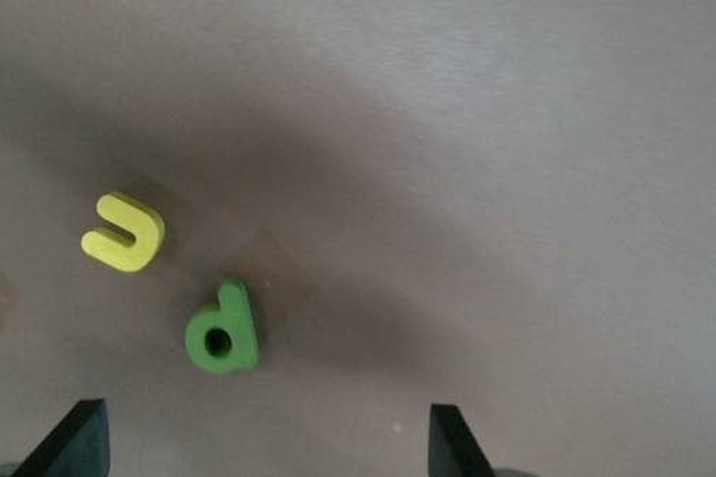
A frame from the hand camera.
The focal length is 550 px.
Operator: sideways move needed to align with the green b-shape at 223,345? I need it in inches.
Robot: I'd say 0.8 in left.
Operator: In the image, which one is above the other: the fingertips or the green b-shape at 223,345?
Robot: In the image, the green b-shape at 223,345 is above the fingertips.
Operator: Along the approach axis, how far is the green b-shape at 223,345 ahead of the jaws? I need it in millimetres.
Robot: Around 39 mm forward.
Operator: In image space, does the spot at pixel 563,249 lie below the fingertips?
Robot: No.
